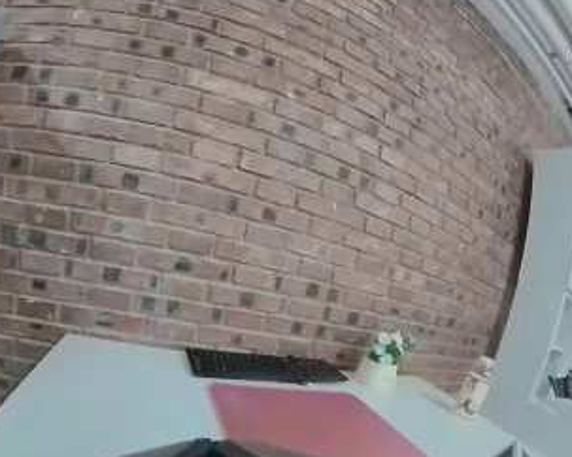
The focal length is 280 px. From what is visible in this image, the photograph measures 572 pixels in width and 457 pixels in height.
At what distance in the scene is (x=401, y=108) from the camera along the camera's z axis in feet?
3.268

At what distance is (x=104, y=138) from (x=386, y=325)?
1.022 metres

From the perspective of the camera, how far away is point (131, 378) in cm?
43.3

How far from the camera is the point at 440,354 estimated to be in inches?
44.47

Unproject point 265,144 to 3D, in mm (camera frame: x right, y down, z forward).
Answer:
(-50, -223, 775)

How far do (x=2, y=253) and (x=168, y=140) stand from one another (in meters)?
0.497

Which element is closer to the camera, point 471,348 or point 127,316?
point 127,316

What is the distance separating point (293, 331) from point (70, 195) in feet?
2.305

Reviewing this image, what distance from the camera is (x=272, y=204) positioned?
2.564 ft

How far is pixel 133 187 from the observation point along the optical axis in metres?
0.625

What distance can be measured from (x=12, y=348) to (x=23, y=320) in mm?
91

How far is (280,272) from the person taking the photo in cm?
78.9

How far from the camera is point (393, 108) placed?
3.212 ft

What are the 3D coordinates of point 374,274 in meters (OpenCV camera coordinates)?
(0.291, 0.141, 0.939)

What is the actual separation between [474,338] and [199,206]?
1374mm

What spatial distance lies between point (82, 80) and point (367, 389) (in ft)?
3.628

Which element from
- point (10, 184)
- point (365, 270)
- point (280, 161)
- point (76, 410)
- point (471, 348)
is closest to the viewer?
point (76, 410)

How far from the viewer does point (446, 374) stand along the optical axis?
1164mm

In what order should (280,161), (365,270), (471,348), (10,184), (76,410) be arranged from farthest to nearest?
(471,348), (365,270), (280,161), (10,184), (76,410)

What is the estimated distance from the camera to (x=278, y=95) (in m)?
0.796

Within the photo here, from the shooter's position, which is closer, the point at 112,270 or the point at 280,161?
the point at 112,270

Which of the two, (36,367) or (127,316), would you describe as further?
(127,316)

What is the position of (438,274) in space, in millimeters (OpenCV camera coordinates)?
(595, 153, 1087)
